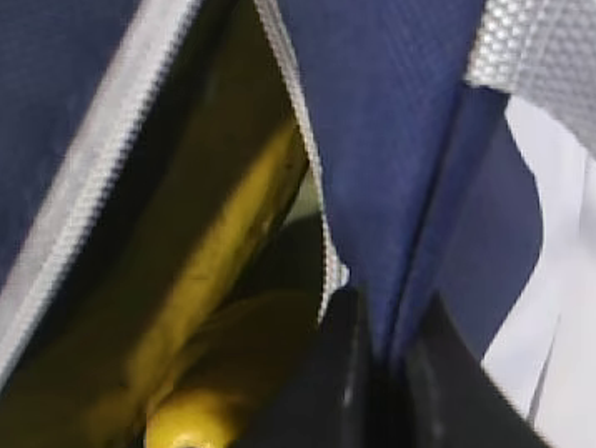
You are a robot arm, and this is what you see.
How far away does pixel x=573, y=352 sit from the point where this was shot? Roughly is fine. ~30 centimetres.
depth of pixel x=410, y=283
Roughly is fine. ~10 centimetres.
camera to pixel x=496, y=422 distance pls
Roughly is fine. ~8 centimetres.
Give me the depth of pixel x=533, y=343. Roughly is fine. ~30 centimetres.
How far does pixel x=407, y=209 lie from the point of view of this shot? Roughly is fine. ~10 centimetres.
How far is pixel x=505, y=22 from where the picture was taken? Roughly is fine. ~10 centimetres.
